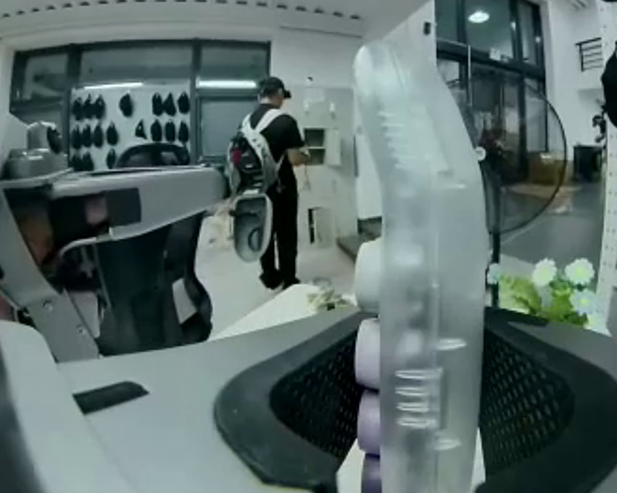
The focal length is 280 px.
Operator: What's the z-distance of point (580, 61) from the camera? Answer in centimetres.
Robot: Its depth is about 349.8 cm.
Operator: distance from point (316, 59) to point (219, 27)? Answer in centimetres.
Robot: approx 124.7 cm
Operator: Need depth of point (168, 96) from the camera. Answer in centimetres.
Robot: About 333.7 cm.
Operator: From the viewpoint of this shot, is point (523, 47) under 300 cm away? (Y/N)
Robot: N.
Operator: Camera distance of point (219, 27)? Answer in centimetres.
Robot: Estimated at 287.8 cm.
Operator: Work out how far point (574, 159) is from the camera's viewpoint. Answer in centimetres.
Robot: Around 389.3 cm.
